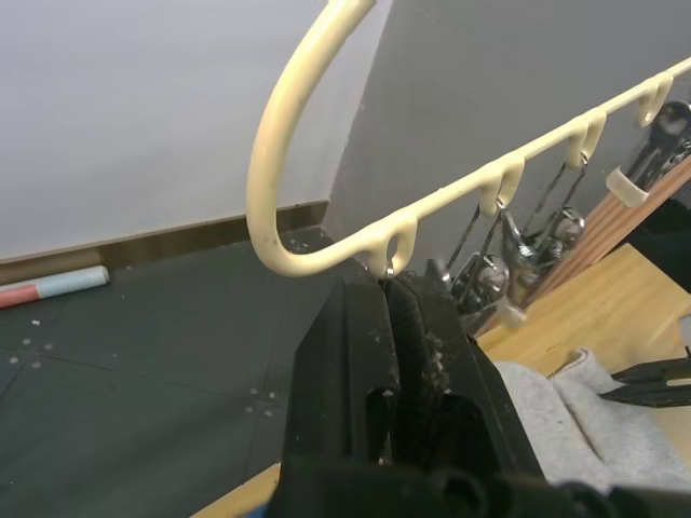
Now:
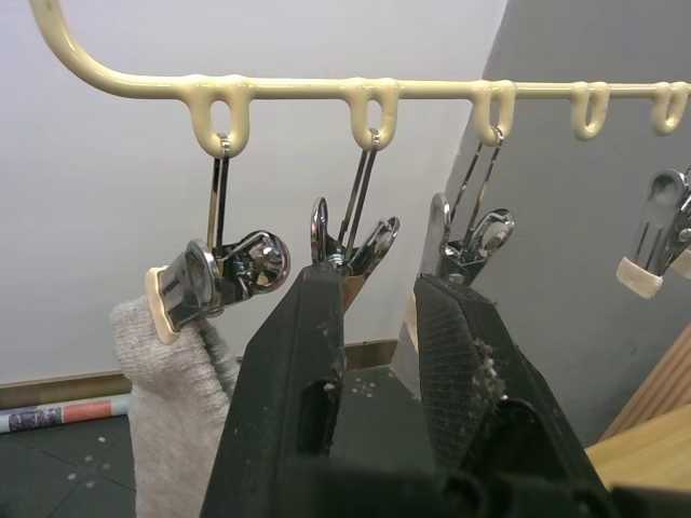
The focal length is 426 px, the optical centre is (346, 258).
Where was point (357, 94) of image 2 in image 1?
moved
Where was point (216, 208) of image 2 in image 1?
moved
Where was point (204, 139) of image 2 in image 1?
moved
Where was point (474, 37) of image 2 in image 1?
out of view
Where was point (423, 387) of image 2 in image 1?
on the gripper
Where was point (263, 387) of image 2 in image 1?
on the gripper
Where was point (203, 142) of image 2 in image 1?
moved
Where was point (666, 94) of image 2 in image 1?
moved
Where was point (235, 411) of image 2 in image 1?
on the gripper
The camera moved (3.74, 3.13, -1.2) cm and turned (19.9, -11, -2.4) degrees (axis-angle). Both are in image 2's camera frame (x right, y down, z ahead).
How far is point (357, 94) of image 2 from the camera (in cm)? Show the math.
In image 1: it moved, so can't triangulate
Estimated depth ≈ 12.8 cm
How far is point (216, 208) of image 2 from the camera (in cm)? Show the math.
In image 1: it moved, so can't triangulate
Estimated depth ≈ 15.1 cm
